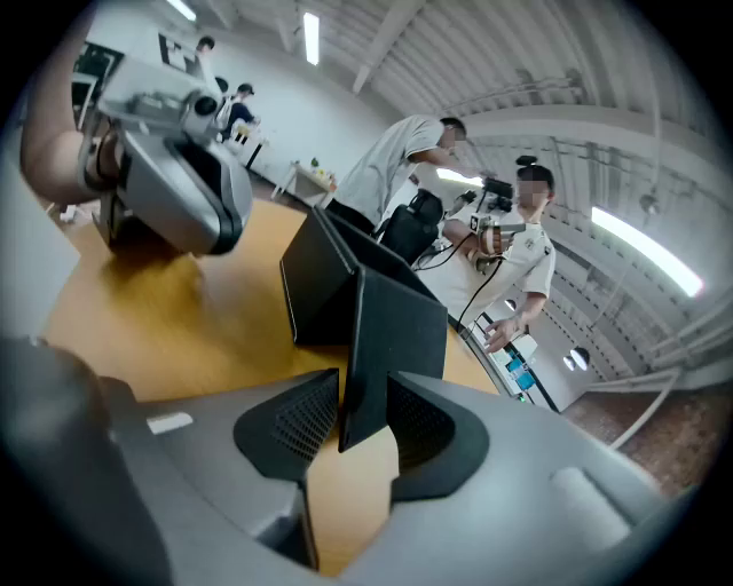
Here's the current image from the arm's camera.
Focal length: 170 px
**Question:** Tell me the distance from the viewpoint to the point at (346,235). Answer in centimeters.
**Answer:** 23.0 cm

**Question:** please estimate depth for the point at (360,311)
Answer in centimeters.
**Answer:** 11.2 cm

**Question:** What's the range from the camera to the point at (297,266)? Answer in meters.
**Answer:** 0.177 m

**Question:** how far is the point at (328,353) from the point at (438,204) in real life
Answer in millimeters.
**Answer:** 1166 mm

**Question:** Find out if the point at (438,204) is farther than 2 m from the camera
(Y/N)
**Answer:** N

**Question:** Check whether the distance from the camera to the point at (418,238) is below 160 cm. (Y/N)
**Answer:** Y

